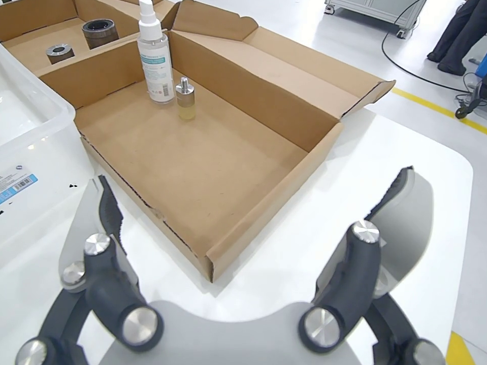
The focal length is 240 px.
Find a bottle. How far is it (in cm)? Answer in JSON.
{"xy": [154, 54], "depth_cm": 31.8}
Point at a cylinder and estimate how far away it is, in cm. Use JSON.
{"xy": [101, 32], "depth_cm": 37.5}
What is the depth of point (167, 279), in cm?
22.3
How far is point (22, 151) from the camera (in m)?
0.195
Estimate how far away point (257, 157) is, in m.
0.325
